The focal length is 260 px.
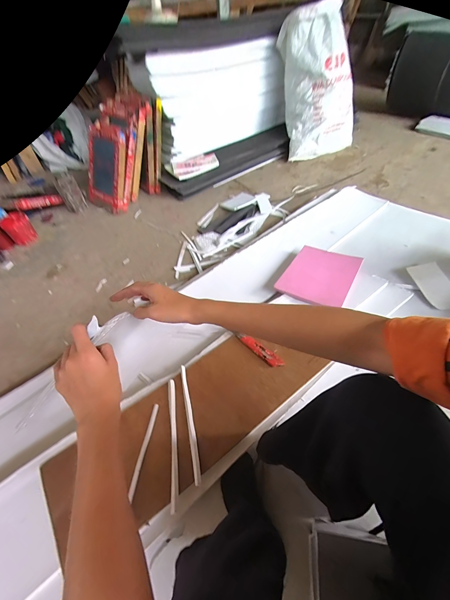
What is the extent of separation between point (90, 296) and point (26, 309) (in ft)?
0.822

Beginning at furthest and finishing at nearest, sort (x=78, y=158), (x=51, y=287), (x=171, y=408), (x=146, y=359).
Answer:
(x=78, y=158)
(x=51, y=287)
(x=146, y=359)
(x=171, y=408)

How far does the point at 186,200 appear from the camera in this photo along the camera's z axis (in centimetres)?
150.2

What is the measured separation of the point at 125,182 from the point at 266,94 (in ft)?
3.318

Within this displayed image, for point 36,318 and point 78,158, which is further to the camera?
point 78,158

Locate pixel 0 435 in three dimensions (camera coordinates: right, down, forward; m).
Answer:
(-0.638, 0.383, 0.746)

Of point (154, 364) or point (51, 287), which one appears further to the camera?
point (51, 287)

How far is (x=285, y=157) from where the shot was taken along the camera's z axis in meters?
1.730

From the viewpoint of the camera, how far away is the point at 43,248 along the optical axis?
133.8cm

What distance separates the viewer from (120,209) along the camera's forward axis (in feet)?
4.824

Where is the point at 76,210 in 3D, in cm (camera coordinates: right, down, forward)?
(-85.1, -51.5, 150.5)

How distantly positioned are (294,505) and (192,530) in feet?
0.668

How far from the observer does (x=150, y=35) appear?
4.313 ft

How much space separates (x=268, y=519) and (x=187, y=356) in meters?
0.409

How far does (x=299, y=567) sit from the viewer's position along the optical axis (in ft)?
1.540

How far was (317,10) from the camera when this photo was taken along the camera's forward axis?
4.398 feet

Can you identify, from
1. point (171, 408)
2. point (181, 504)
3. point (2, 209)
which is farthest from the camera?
point (2, 209)

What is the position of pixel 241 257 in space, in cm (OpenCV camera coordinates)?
(6.6, -17.1, 105.4)

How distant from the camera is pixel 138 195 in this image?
5.065 feet

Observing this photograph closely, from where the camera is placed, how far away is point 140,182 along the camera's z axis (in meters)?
1.529

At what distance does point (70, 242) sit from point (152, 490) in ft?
4.063

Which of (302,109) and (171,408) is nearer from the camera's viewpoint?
(171,408)

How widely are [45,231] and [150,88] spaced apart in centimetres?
93.8
